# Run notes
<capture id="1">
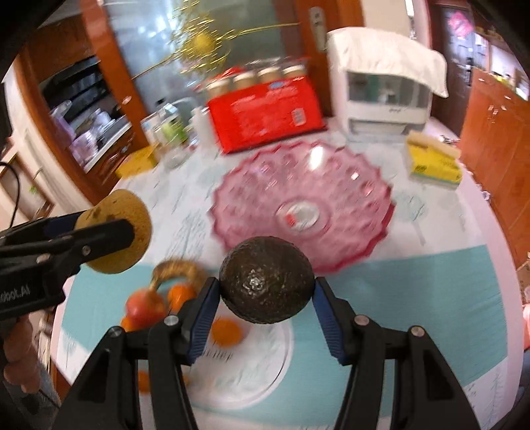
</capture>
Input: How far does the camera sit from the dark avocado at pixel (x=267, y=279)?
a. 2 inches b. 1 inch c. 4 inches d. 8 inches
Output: c. 4 inches
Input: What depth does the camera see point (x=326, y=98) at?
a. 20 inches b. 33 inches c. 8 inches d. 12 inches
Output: a. 20 inches
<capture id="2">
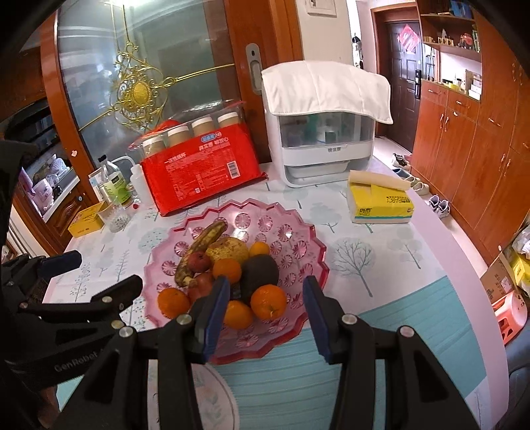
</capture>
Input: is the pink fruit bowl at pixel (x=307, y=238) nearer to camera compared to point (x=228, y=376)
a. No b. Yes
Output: a. No
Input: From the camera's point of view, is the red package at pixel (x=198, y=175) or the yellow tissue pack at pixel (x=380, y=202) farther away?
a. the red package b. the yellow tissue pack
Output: a. the red package
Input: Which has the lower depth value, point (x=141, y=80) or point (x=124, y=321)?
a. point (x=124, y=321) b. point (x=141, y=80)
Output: a. point (x=124, y=321)
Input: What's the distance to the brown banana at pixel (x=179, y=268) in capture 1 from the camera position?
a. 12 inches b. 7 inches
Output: a. 12 inches
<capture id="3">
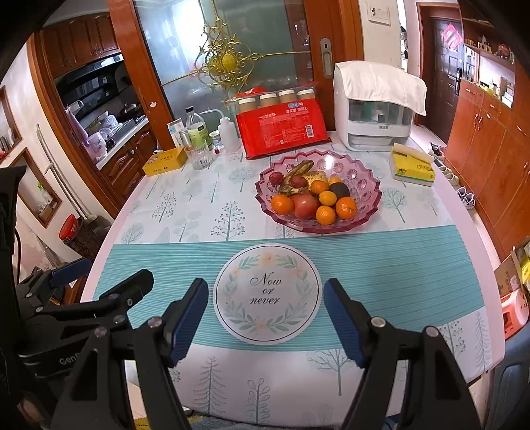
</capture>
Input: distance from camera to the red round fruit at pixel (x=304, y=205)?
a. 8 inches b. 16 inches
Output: b. 16 inches
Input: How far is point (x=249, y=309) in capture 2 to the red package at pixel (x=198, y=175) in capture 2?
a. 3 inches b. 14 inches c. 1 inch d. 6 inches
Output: b. 14 inches
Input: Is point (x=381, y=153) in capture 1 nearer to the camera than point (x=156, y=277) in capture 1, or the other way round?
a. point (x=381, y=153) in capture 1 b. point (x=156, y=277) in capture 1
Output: b. point (x=156, y=277) in capture 1
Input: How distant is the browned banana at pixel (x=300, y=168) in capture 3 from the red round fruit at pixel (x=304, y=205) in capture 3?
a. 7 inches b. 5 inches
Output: b. 5 inches
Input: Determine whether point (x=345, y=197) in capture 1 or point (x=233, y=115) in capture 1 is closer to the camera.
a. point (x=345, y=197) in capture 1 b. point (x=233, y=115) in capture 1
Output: a. point (x=345, y=197) in capture 1
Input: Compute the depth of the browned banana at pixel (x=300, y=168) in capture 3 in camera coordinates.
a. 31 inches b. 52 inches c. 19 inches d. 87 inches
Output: c. 19 inches
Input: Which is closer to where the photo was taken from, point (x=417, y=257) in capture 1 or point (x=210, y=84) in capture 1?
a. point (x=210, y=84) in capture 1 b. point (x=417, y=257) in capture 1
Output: b. point (x=417, y=257) in capture 1
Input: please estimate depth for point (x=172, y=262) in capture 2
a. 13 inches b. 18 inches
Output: a. 13 inches
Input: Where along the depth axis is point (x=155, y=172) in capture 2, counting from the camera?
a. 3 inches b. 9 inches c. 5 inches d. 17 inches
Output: d. 17 inches
